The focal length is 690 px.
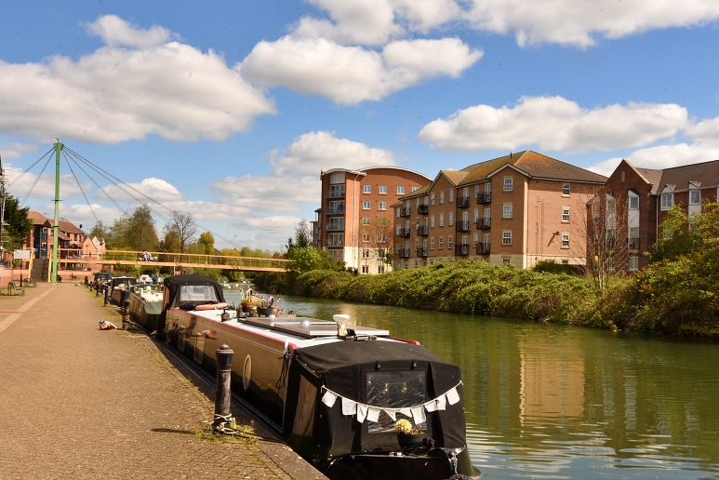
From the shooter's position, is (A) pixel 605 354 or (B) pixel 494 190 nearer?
(A) pixel 605 354

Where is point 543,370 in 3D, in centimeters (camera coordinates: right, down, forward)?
(470, 335, 1768)

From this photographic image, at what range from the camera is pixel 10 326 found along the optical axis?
731 inches

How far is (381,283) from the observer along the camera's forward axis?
54.1 meters

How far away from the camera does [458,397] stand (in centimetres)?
669

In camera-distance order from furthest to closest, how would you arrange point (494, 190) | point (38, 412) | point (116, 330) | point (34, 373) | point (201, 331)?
point (494, 190) > point (116, 330) > point (201, 331) > point (34, 373) > point (38, 412)

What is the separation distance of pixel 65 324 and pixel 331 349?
51.4ft

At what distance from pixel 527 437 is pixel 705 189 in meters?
48.3

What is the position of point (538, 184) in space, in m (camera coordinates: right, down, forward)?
(15.08, -4.65, 58.99)

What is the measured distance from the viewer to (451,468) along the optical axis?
21.0 ft

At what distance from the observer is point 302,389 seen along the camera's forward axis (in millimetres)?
7063

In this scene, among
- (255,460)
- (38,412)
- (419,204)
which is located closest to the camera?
(255,460)

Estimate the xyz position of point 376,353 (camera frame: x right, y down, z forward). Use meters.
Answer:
(0.16, 1.11, 6.73)

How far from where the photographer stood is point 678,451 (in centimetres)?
1000

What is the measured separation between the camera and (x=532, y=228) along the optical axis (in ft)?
193

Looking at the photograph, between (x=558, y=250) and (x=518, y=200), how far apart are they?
5.62 meters

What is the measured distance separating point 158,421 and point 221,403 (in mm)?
984

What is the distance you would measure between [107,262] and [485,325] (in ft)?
173

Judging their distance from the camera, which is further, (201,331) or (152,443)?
(201,331)

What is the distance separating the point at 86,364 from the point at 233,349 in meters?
3.37

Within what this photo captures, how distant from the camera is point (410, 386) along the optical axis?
6.54 meters

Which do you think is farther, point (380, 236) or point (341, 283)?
point (380, 236)

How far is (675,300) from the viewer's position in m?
27.7
